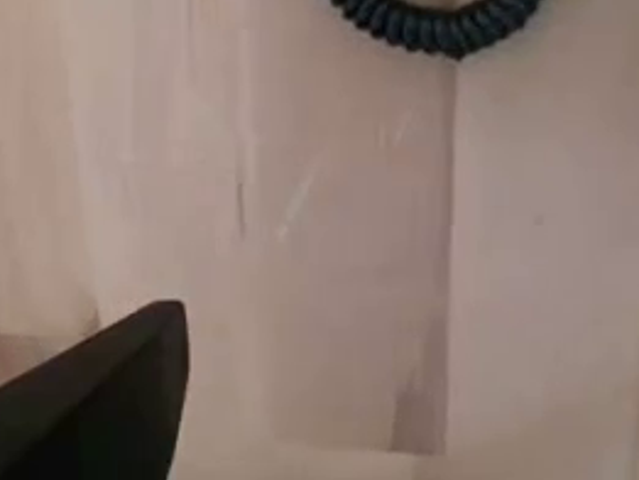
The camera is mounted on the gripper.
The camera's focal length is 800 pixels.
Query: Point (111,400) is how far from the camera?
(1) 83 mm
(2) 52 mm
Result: 1
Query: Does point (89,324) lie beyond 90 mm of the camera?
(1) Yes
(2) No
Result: 1
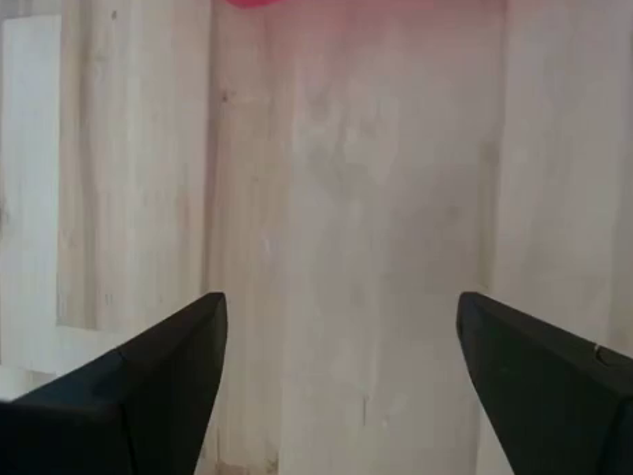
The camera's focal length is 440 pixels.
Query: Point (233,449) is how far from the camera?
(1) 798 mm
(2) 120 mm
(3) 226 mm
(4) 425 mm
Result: 3
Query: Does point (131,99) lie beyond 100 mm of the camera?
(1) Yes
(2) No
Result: 1
